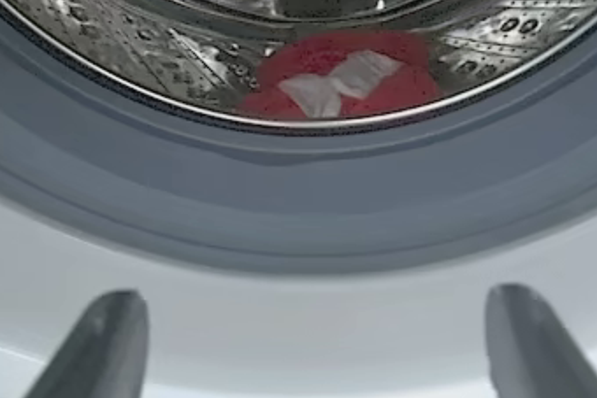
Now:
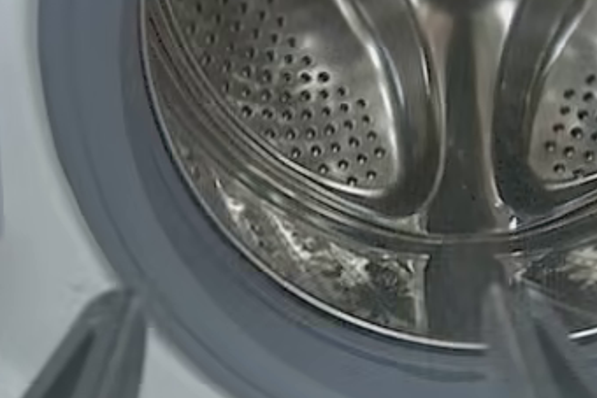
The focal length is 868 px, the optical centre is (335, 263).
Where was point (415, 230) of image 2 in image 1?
[269, 14]
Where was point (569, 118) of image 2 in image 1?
out of view
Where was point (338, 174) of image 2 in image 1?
out of view
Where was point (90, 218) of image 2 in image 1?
out of view
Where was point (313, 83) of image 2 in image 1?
out of view
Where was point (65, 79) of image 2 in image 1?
out of view
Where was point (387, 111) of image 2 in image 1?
out of view
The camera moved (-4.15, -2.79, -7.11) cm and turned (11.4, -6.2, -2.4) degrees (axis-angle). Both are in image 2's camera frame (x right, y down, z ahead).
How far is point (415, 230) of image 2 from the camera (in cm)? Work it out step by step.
Match in image 1: (269, 14)
Lens distortion: small
Corrected for the turn = (269, 14) rotated by (-11.4, 6.2, 2.4) degrees = (371, 193)
Parallax in x = 371 - 415 = -44 px
Pixels from centre = 371 - 335 = 36 px
Depth = (focal length * move right - pixels from centre * move ahead) / parallax = (868 * (-4.15) - 36 * (-7.11)) / (-44) = (-3602.2 - (-255.96)) / (-44) = -3346.24 / (-44) = 76.1 cm
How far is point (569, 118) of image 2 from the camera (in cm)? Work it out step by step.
Match in image 1: out of view, so can't triangulate
Depth ≈ 70.6 cm
